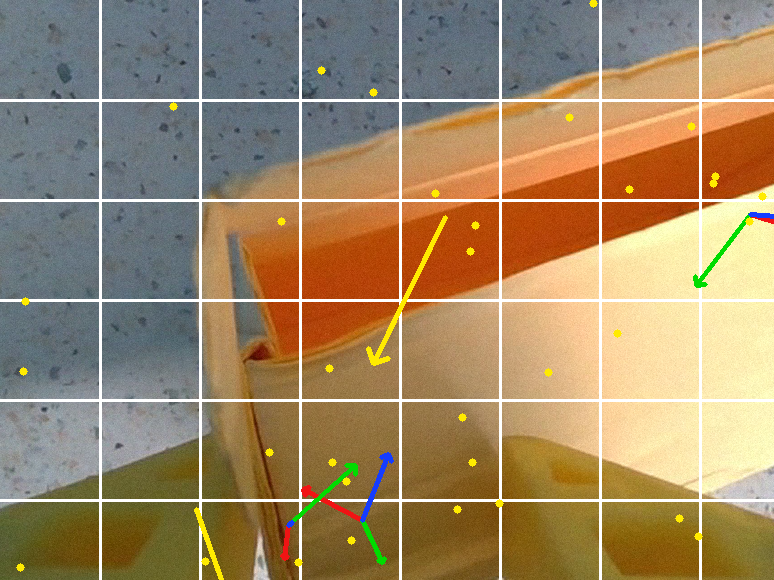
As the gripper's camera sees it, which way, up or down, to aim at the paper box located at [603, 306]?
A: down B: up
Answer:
B: up
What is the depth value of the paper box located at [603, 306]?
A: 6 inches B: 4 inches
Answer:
B: 4 inches
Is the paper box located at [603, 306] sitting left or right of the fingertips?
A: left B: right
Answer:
B: right
